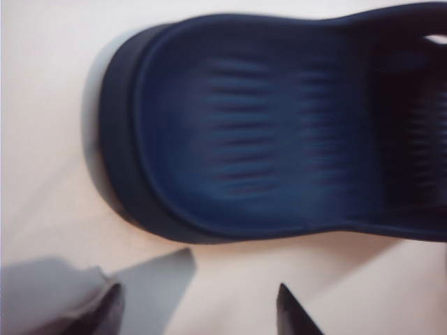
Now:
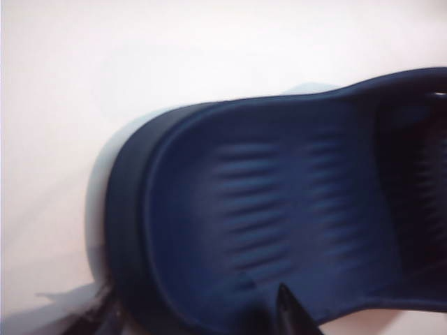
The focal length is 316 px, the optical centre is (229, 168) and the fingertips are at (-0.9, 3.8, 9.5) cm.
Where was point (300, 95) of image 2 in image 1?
[293, 19]
